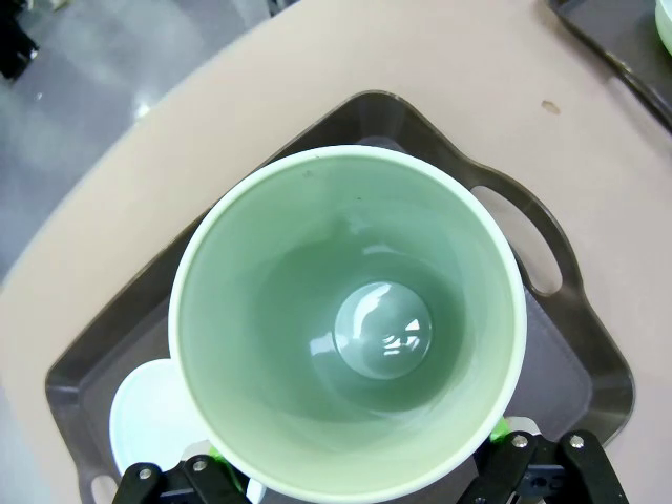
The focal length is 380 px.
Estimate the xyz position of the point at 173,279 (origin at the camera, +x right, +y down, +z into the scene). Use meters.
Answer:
(-0.112, 0.014, 0.259)

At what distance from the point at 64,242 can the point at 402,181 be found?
12.39 inches

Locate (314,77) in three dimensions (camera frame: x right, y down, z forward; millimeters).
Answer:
(-12, -151, 289)

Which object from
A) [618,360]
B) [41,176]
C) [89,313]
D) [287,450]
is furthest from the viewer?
[41,176]

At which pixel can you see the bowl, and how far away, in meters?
[152, 420], 0.214 meters

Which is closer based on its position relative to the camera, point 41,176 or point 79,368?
point 79,368

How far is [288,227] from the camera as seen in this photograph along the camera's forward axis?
121 mm

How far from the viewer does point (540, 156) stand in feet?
0.850

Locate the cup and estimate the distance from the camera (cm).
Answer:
[347,326], 19.1 cm

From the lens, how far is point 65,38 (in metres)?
1.555

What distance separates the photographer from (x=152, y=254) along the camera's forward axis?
10.65 inches

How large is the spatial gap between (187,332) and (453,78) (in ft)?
0.937

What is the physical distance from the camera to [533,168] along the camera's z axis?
0.846ft

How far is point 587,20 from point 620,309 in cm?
29.5

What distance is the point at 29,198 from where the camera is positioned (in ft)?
4.410

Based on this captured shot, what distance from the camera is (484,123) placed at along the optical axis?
0.268 meters

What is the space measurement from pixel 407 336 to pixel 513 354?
105mm

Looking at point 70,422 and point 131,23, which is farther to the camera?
point 131,23

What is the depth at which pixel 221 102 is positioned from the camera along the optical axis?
29.3 cm
